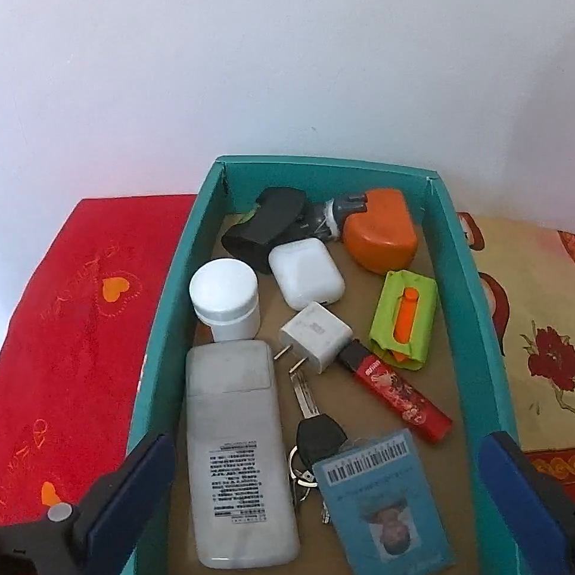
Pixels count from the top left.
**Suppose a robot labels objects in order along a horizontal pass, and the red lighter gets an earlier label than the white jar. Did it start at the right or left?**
right

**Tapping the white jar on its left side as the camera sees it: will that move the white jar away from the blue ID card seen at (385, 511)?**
no

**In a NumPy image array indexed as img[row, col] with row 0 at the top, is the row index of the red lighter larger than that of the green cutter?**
yes

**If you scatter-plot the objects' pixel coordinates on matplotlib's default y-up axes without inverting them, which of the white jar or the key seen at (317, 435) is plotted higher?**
the key

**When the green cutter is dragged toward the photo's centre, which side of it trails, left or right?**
right

